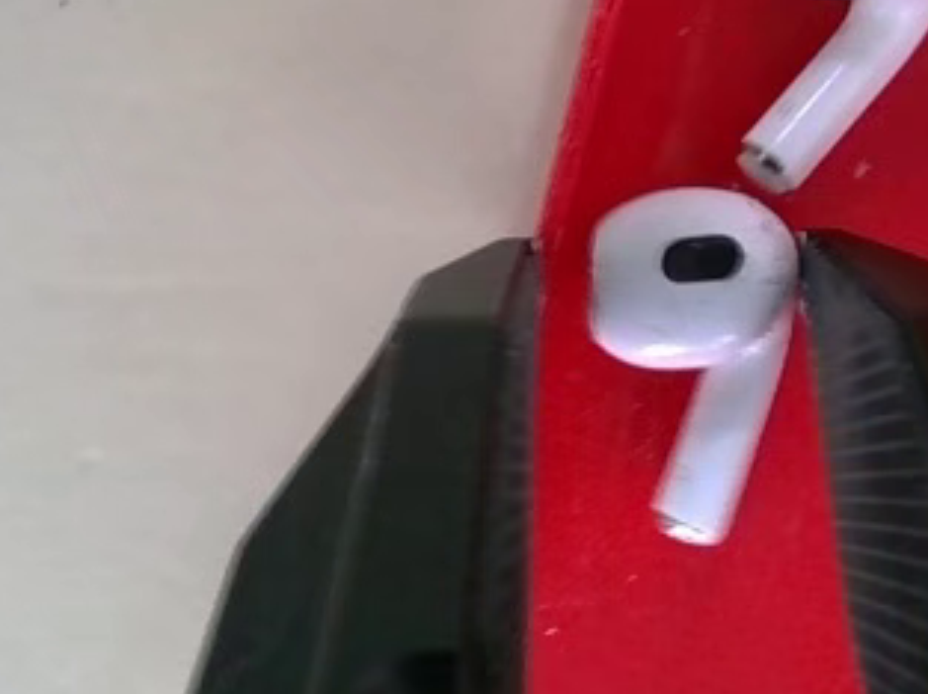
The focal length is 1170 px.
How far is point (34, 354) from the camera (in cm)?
10.9
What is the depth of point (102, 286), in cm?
11.0
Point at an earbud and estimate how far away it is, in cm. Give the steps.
Location: (692, 265)
Edge pixels: (681, 540), (698, 187)
Size in the image = √((698 - 681)² + (540 - 187)²) = 353 px
Physical size ≈ 3.4 cm
Depth = focal length · physical size / size in the image = 1170 · 3.4 / 353 = 11.3 cm
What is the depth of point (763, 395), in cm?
10.9
